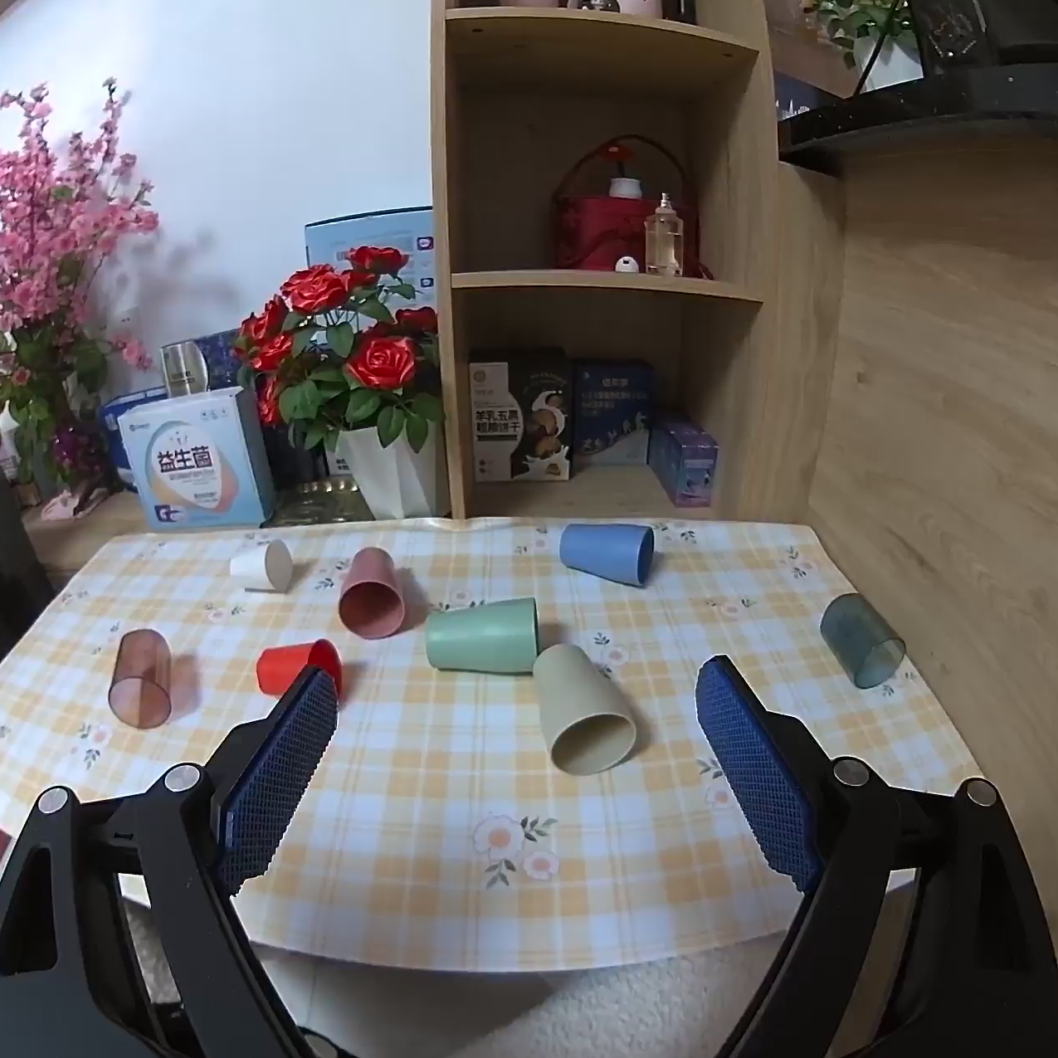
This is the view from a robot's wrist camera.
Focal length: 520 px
(1) So how long's the teal cup at pixel (494, 636)?
Solution: 10.7 centimeters.
(2) Across, is the beige cup at pixel (601, 745) bigger than 10 centimeters? Reply YES or NO.
Solution: NO.
(3) Am I right that the teal cup at pixel (494, 636) is wider than 4 centimeters? Reply YES or NO.
Solution: YES.
(4) Depth of the blue-white box at pixel (195, 449) from the viewer?
Solution: 75.2 centimeters.
(5) If I drew a straight line from the teal cup at pixel (494, 636) to the blue-white box at pixel (195, 449), how long would it be?
Solution: 64.7 centimeters.
